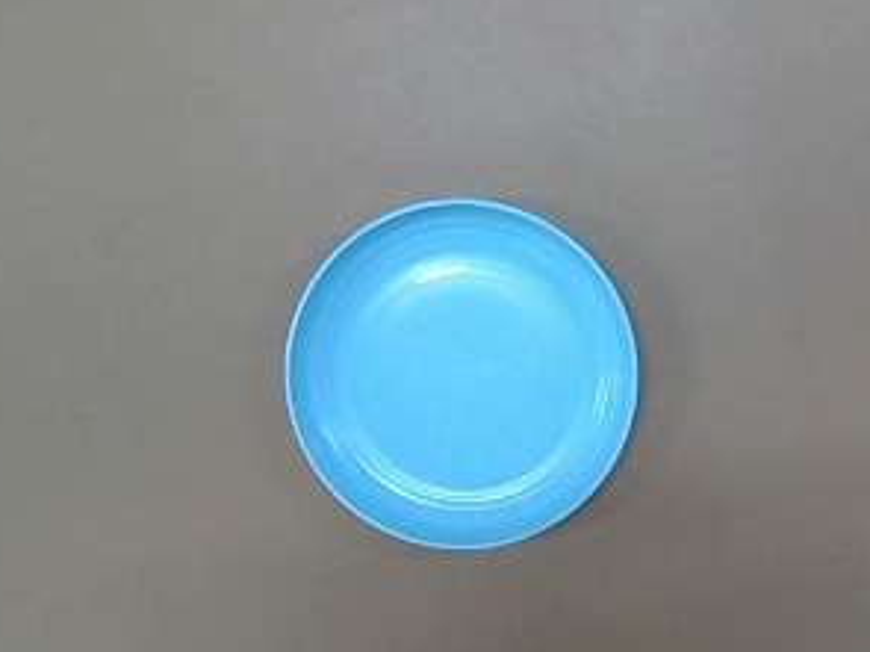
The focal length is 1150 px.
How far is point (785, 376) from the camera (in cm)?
66.1
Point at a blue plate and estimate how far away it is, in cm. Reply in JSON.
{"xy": [461, 346], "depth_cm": 65.7}
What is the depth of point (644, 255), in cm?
65.8
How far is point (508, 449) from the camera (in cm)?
65.8
